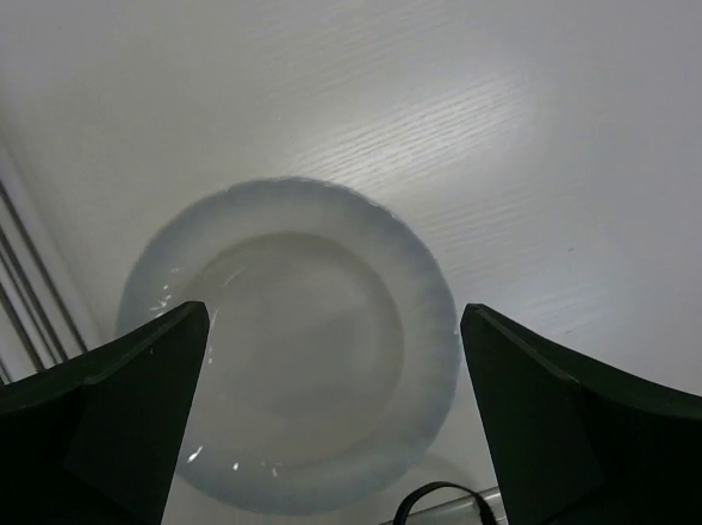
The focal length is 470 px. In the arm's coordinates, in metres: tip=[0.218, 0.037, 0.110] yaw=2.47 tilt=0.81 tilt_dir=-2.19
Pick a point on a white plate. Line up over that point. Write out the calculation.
White plate: at (296, 348)
Going straight down, the gripper lands at: (343, 271)
Gap right in the image: about -0.029 m
Gap up in the image: about -0.045 m
Image right, in the arm's axes = (cos(yaw), sin(yaw)) = (cos(2.47), sin(2.47)) = (-0.783, 0.622)
Image up, in the arm's axes = (-sin(yaw), cos(yaw)) = (-0.622, -0.783)
Move = gap right * image right + gap up * image up = -0.029 * (-0.783, 0.622) + (-0.045) * (-0.622, -0.783) = (0.051, 0.017) m
Target = tip + move = (0.218, 0.037) + (0.051, 0.017) = (0.269, 0.054) m
Length of the move = sqrt(0.051^2 + 0.017^2) = 0.054 m
Lined up to begin with (within 0.02 m)? 0.054 >= 0.02, so no
